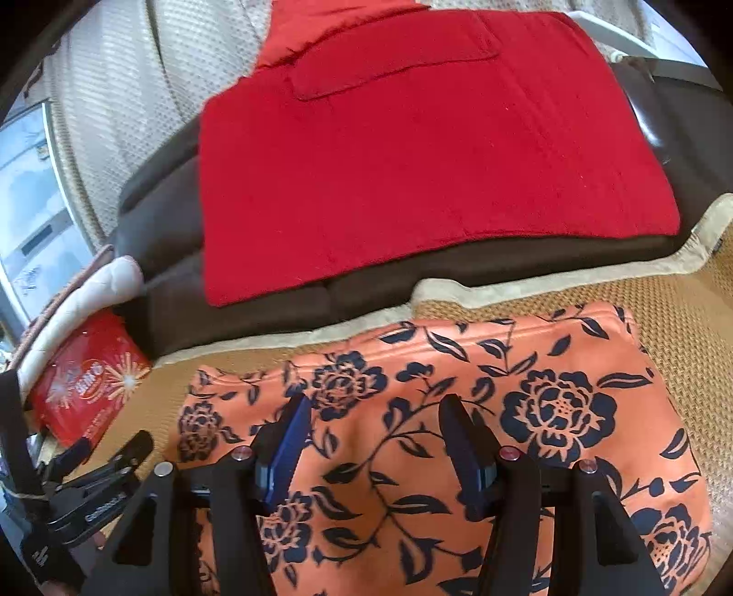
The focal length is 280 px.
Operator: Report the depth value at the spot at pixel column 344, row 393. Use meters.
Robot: 0.228 meters
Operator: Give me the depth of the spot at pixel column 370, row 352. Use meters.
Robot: 0.240 meters
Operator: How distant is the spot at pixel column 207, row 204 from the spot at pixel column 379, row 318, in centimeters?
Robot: 39.0 centimeters
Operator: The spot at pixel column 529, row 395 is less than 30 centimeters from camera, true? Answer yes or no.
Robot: Yes
